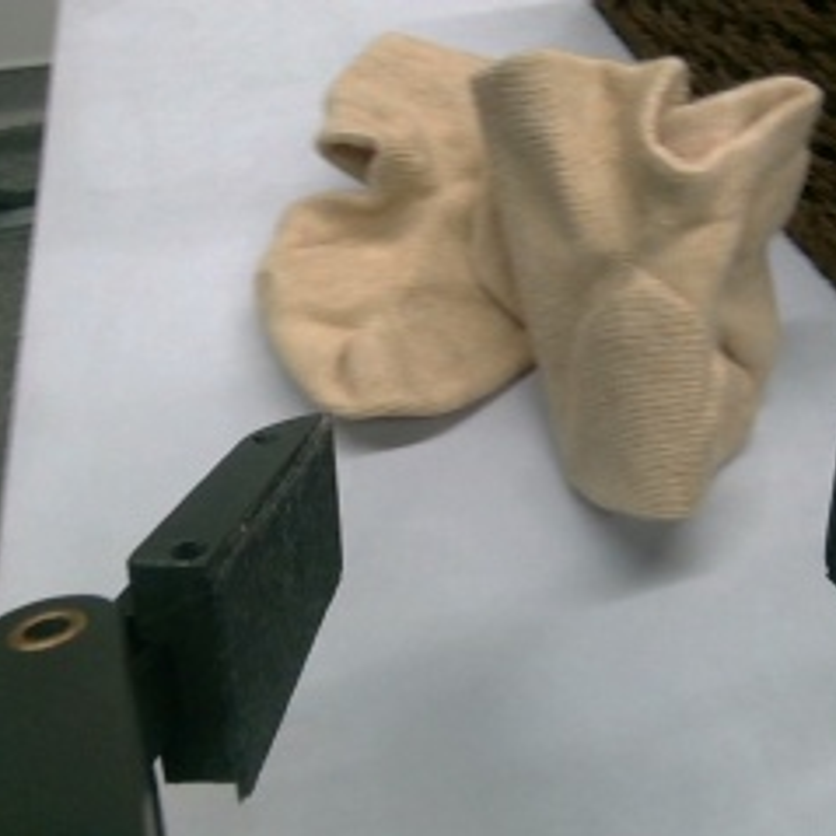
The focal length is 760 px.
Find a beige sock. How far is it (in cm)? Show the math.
Location: (648, 180)
Endpoints: (588, 494), (651, 65)
Span in pixels = √((651 − 588)² + (494 − 65)²) = 434 px
Real span ≈ 8.2 cm
Distance = focal length × real span / span in pixels = 760 × 8.2 / 434 = 14.4 cm
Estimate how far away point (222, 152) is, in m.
0.24
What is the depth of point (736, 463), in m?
0.17
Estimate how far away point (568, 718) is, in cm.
13.5
